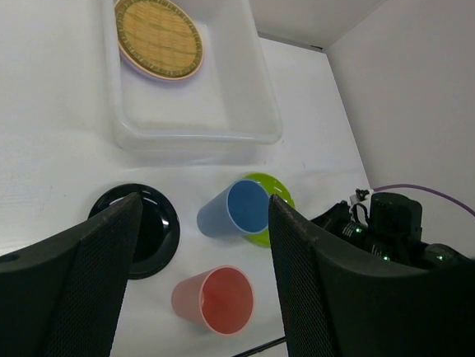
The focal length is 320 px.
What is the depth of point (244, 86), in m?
0.67
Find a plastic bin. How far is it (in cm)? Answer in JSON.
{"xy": [225, 105], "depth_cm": 70.7}
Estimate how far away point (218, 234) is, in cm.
55.3
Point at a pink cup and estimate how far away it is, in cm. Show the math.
Location: (214, 299)
Edges: (183, 281), (252, 312)
Size in the image = √((252 - 183)² + (312 - 281)²) = 76 px
True size ≈ 11.3 cm
Distance from the camera = focal length × true size / size in the image = 320 × 11.3 / 76 = 47.6 cm
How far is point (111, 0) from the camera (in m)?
0.51
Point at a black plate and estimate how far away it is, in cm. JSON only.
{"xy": [158, 241], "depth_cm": 52.6}
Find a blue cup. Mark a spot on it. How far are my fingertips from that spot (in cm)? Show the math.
Where the fingertips would meet: pixel (202, 198), depth ≈ 14.9 cm
Blue cup: pixel (238, 212), depth ≈ 56.2 cm
Forward = object depth - fingertip depth = 56.2 - 14.9 = 41.3 cm
Right of the fingertips ≈ 4.5 cm
Down from the fingertips ≈ 7.0 cm
Total distance = √(forward² + right² + down²) = √(41.3² + 4.5² + 7.0²) = 42.1 cm
